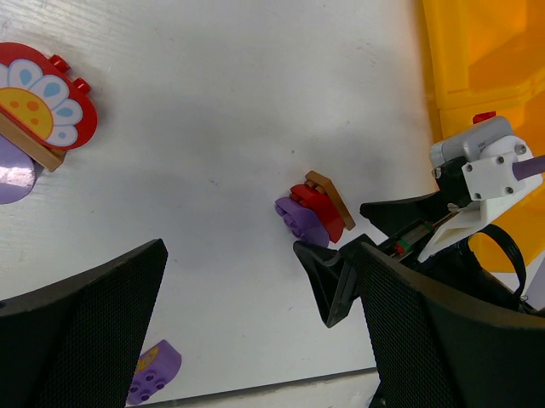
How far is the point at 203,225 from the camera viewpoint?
29.2cm

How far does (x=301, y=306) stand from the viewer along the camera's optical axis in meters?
0.381

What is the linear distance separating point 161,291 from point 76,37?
0.672 feet

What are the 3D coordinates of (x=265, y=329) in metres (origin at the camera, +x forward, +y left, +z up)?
(0.369, 0.007, -0.137)

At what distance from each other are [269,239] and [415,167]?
0.191 m

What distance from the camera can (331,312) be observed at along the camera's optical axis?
0.800 ft

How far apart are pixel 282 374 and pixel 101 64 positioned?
1.245 ft

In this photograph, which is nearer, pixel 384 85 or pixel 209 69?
pixel 209 69

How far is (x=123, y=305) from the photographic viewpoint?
0.356 ft

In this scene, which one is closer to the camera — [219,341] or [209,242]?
[209,242]

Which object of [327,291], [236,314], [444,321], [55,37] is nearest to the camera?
[444,321]

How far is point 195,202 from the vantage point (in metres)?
0.282

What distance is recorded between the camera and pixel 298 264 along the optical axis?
1.170 feet

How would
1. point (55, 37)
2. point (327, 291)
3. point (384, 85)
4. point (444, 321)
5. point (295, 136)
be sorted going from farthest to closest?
point (384, 85) → point (295, 136) → point (327, 291) → point (55, 37) → point (444, 321)

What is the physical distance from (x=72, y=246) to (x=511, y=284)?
68.6 centimetres

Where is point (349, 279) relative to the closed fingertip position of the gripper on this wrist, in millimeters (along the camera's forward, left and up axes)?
(60, -55, -28)

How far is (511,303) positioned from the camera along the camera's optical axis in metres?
0.194

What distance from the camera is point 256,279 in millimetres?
340

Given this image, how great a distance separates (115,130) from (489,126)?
23.4cm

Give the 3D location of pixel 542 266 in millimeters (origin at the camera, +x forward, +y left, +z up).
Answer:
(644, -531, -118)

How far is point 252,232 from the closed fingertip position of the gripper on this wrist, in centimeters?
16.8

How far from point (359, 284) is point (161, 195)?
18.3 centimetres

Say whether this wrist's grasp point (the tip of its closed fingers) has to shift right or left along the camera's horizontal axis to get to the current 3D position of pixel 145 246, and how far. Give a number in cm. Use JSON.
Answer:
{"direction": "left", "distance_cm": 4.4}

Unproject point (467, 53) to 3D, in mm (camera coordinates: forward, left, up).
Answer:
(296, -176, 137)

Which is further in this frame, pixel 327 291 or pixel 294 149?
pixel 294 149

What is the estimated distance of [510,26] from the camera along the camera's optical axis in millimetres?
365

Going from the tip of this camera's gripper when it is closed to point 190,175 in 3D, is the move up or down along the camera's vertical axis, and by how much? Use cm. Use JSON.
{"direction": "up", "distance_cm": 4.3}
